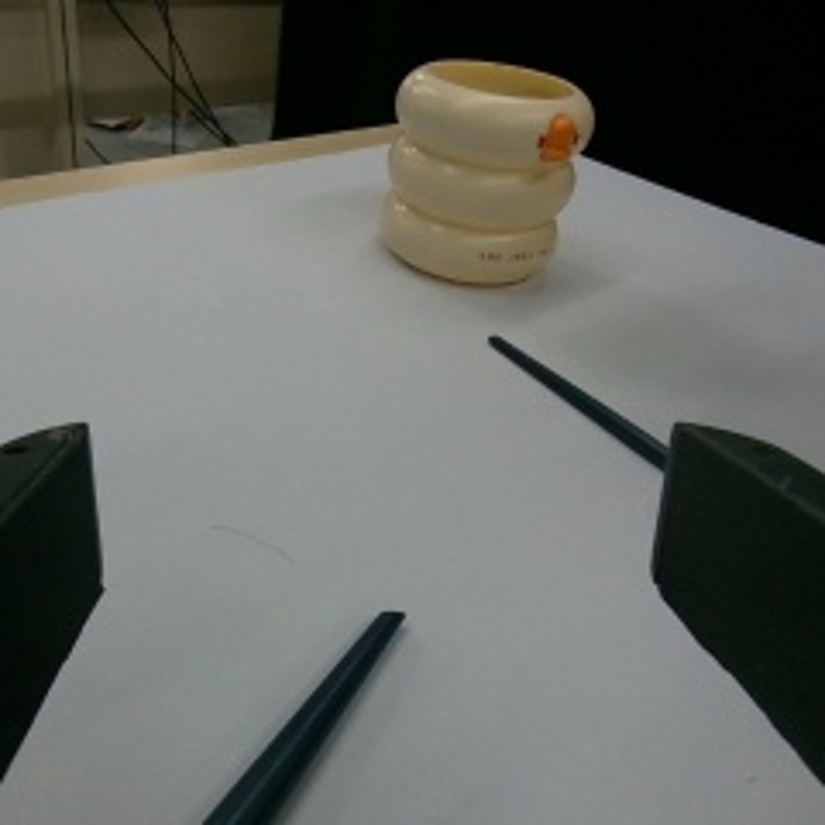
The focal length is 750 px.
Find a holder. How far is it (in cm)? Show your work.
Position in the image: (482, 170)
Opposite edges: (391, 162), (572, 185)
Size in pixels = √((572 − 391)² + (185 − 162)²) = 182 px
Physical size ≈ 9.3 cm
Depth = focal length × physical size / size in pixels = 750 × 9.3 / 182 = 38.3 cm
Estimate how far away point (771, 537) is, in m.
0.08
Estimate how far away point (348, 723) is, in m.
0.19
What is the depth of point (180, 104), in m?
1.70
